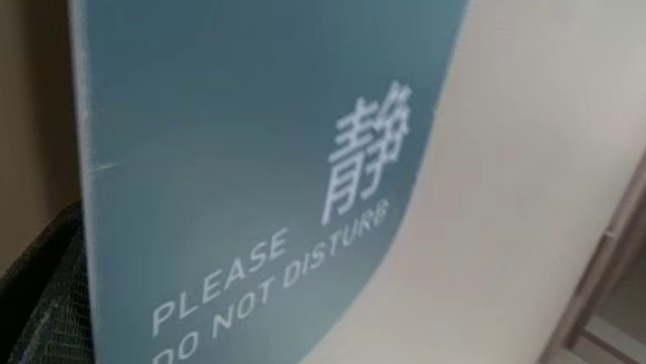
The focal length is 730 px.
estimated depth of pixel 398,358 = 49.2 cm
farther object (pixel 0,247 | pixel 244,118) = Pixel 0,247
closer to viewer pixel 559,31 vs pixel 318,276 = Pixel 318,276
distance from camera to pixel 187,137 = 10.7 cm
pixel 304,232 camera range = 14.8 cm
straight-line distance pixel 304,232 to pixel 187,137 = 4.7 cm
